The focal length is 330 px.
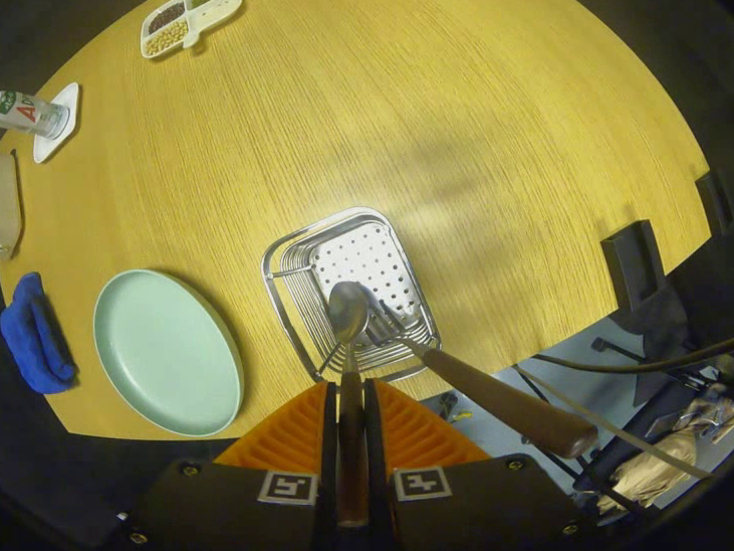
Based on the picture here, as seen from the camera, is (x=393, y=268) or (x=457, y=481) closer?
(x=457, y=481)

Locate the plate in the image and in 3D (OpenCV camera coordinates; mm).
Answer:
(167, 351), at (-213, 97, 300)

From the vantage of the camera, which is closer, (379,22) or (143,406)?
(379,22)

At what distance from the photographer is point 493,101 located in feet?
0.783

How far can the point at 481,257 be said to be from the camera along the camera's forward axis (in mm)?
254

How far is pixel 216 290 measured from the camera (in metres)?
0.288

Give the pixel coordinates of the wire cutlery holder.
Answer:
[379, 262]

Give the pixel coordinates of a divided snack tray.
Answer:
[191, 17]

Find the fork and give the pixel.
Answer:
(460, 374)

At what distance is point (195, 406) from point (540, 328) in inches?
14.04

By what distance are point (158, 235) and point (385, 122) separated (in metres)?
0.259

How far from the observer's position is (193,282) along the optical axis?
290 millimetres

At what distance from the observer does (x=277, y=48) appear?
0.853 ft

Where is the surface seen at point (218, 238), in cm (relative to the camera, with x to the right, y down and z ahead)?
(-13.8, -3.8, 28.3)

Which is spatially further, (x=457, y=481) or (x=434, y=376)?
(x=434, y=376)

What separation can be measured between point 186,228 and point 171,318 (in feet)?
0.349

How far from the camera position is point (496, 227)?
9.86 inches

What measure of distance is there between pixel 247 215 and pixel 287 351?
0.145 meters

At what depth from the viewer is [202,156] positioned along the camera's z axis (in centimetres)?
27.8

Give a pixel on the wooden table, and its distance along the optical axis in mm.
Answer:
(401, 114), 251 mm

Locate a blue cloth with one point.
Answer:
(34, 336)

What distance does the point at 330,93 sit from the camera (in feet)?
0.845

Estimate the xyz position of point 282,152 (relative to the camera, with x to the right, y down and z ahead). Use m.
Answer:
(-0.075, -0.126, 0.269)
